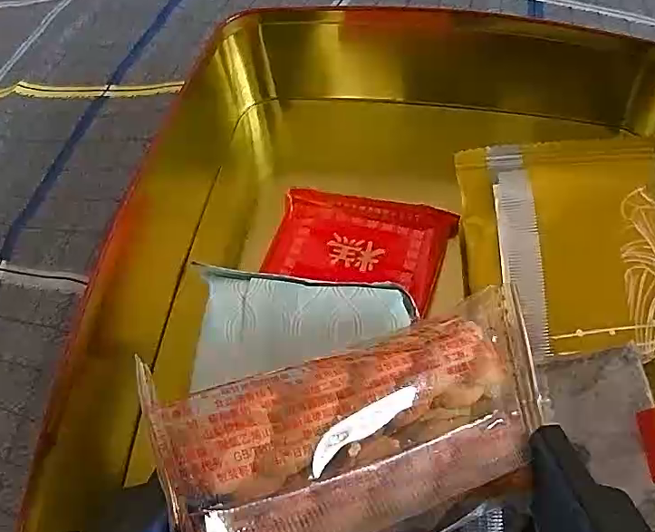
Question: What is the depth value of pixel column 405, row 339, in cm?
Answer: The camera is 11.7 cm from pixel column 405, row 339.

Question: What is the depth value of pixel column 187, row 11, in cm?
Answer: The camera is 29.0 cm from pixel column 187, row 11.

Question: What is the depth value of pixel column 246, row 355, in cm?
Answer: The camera is 12.7 cm from pixel column 246, row 355.

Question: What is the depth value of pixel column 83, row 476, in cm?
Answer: The camera is 13.0 cm from pixel column 83, row 476.

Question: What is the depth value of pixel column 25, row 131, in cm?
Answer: The camera is 25.3 cm from pixel column 25, row 131.

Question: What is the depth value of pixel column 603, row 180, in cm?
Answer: The camera is 16.1 cm from pixel column 603, row 180.

